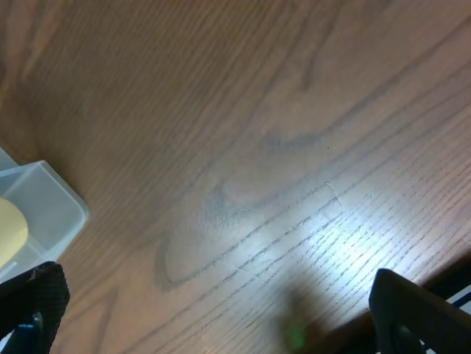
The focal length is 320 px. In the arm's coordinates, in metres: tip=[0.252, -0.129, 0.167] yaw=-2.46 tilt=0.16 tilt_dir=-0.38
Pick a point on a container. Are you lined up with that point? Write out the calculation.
Container: at (12, 192)
Spot straight below the gripper: (232, 157)
Error right in the picture ≈ -0.204 m
Error up in the picture ≈ -0.038 m
Picture right, in the arm's axes = (cos(yaw), sin(yaw)) = (cos(-2.46), sin(-2.46)) = (-0.777, -0.630)
Picture up, in the arm's axes = (-sin(yaw), cos(yaw)) = (0.630, -0.777)
Move = error right * picture right + error up * picture up = -0.204 * (-0.777, -0.630) + (-0.038) * (0.630, -0.777) = (0.135, 0.158) m
Target = tip + move = (0.252, -0.129) + (0.135, 0.158) = (0.387, 0.029) m
Length of the move = sqrt(0.135^2 + 0.158^2) = 0.208 m
Lined up (within 0.02 m)? 0.208 >= 0.02, so no
